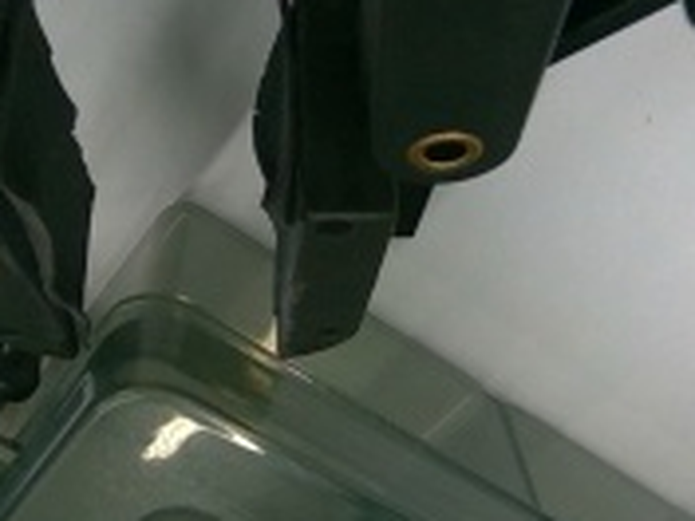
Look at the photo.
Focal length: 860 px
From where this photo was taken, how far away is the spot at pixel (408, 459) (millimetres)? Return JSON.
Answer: {"result_mm": 103}
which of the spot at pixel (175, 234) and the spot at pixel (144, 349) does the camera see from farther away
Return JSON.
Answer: {"result": "spot at pixel (175, 234)"}
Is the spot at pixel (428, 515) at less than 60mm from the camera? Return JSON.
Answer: {"result": false}
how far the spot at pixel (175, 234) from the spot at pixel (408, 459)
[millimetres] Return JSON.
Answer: {"result_mm": 42}
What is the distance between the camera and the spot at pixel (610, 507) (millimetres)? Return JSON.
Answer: {"result_mm": 143}
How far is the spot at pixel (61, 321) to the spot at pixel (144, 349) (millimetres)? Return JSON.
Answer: {"result_mm": 10}
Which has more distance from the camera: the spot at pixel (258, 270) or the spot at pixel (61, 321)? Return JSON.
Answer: {"result": "spot at pixel (258, 270)"}
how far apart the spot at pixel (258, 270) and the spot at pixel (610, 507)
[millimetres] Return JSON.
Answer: {"result_mm": 70}
